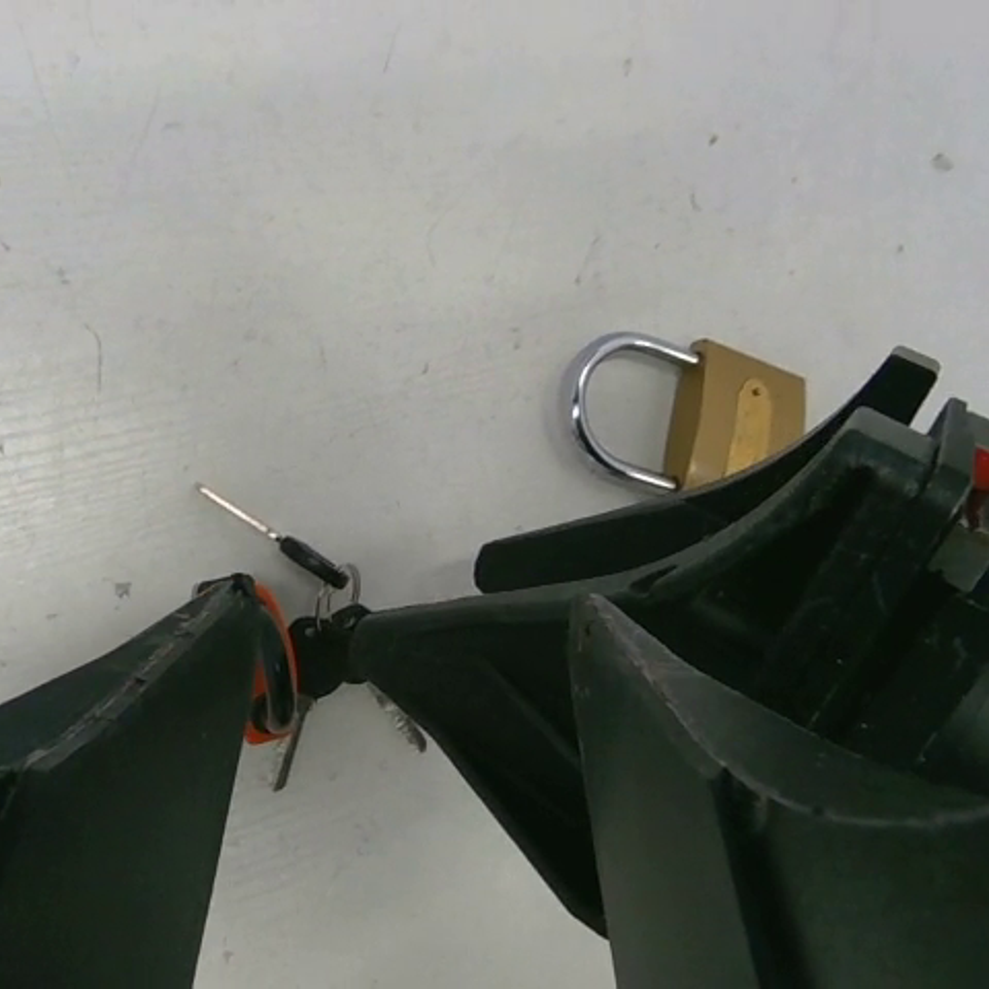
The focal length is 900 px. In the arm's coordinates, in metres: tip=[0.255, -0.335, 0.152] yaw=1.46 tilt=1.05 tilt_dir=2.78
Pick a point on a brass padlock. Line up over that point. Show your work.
Brass padlock: at (736, 413)
Going straight down, the gripper lands at: (244, 603)
Gap right in the picture ≈ 0.175 m
Gap up in the picture ≈ 0.072 m
Picture right, in the arm's axes = (cos(yaw), sin(yaw)) = (cos(1.46), sin(1.46)) = (0.111, 0.994)
Picture up, in the arm's axes = (-sin(yaw), cos(yaw)) = (-0.994, 0.111)
Move = gap right × picture right + gap up × picture up = 0.175 × (0.111, 0.994) + 0.072 × (-0.994, 0.111) = (-0.052, 0.182) m
New position = tip + move = (0.255, -0.335) + (-0.052, 0.182) = (0.203, -0.153) m
Length of the move = √((-0.052)² + 0.182²) = 0.189 m
Already lined up (within 0.02 m)? 0.189 ≥ 0.02, so no
